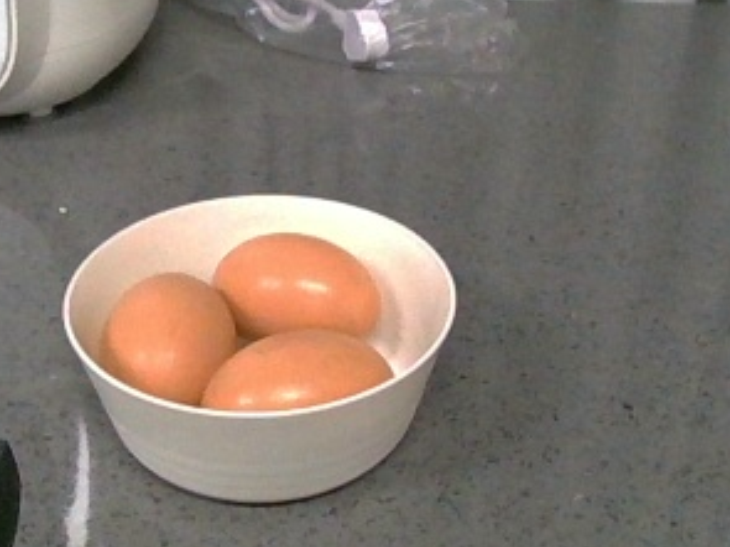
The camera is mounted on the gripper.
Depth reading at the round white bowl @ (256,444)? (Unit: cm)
26.1 cm
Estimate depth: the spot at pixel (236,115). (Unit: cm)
53.5 cm
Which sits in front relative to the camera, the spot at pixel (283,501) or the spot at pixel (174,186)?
the spot at pixel (283,501)
